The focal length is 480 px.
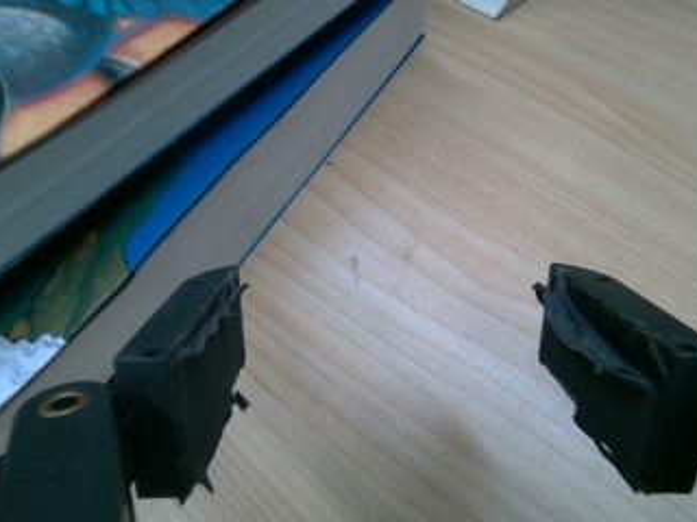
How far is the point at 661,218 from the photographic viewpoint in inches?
6.52

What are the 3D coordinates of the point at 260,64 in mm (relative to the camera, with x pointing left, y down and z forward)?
(24, -53, 127)

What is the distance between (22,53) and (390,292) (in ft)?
0.363

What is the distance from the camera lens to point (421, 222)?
0.163 metres

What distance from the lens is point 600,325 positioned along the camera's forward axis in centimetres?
7.8

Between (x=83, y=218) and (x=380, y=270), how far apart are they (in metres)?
0.085

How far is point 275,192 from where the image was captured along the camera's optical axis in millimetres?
154

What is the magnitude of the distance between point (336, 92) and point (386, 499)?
4.98 inches

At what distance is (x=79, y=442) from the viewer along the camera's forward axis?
0.055 metres

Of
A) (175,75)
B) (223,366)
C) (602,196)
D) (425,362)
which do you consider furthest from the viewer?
(602,196)

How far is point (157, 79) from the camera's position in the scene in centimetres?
10.3

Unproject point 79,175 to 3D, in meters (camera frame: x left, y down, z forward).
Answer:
(0.056, -0.018, 0.099)

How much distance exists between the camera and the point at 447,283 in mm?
150

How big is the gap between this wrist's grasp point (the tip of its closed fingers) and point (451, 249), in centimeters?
5.3

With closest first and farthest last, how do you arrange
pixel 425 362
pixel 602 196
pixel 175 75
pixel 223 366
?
1. pixel 223 366
2. pixel 175 75
3. pixel 425 362
4. pixel 602 196

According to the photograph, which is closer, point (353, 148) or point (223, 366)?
point (223, 366)

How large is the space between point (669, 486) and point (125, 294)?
0.356 feet

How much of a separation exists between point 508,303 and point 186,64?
11.1 centimetres

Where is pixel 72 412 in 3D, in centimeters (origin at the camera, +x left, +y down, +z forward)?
(3.5, 1.9, 5.9)

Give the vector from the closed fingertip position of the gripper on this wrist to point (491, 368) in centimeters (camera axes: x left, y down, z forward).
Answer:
(-3.1, 2.4, 2.3)

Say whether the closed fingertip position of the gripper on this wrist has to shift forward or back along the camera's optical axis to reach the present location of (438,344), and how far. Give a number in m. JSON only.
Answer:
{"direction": "forward", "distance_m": 0.027}

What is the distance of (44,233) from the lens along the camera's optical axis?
0.326 ft

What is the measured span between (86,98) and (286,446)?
0.093 m

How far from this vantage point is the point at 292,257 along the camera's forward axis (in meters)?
0.154

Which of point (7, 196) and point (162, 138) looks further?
point (162, 138)

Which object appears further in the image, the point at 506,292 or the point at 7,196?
the point at 506,292

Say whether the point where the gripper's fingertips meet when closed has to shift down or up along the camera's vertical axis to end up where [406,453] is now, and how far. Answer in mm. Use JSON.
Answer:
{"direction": "down", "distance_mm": 44}
